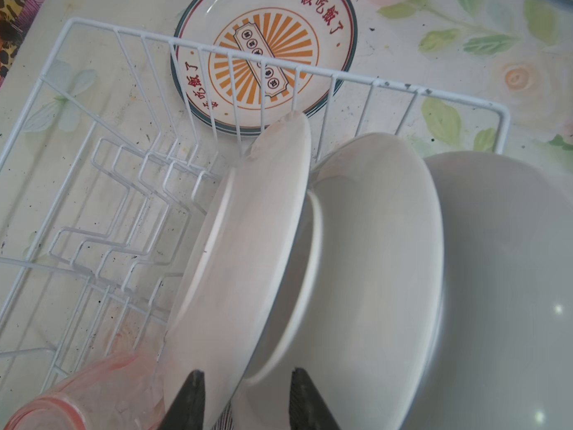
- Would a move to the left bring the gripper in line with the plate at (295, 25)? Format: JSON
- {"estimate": false}
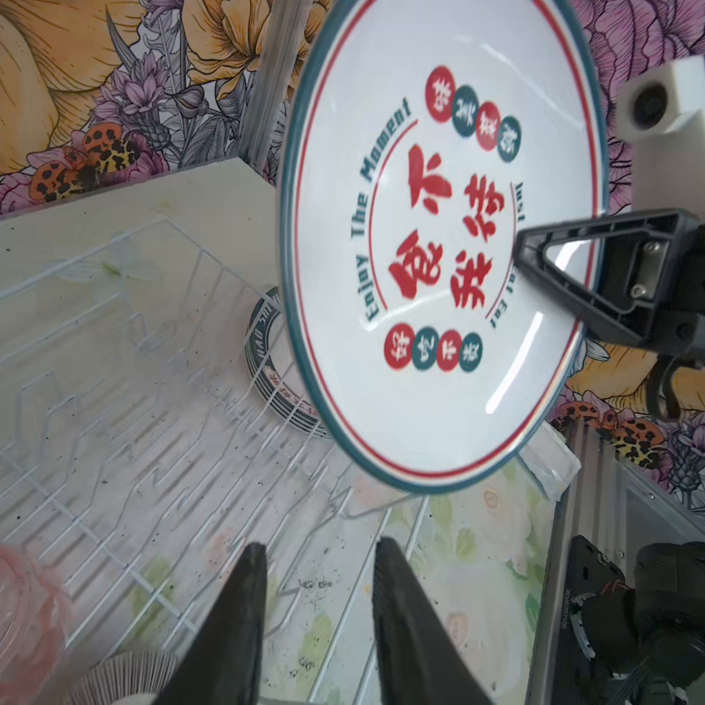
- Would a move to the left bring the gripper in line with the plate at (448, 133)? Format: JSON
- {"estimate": false}
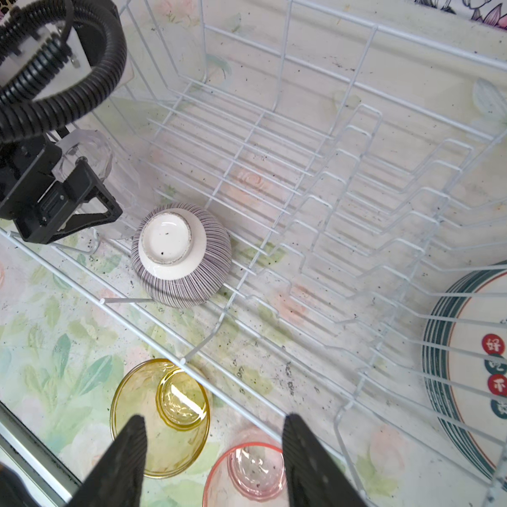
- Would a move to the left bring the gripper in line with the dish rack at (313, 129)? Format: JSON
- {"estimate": false}
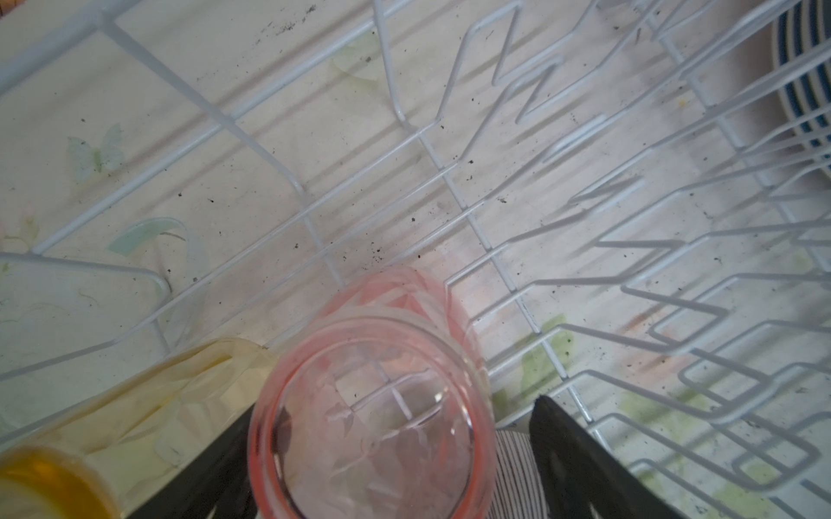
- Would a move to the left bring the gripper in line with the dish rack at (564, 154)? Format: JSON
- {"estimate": false}
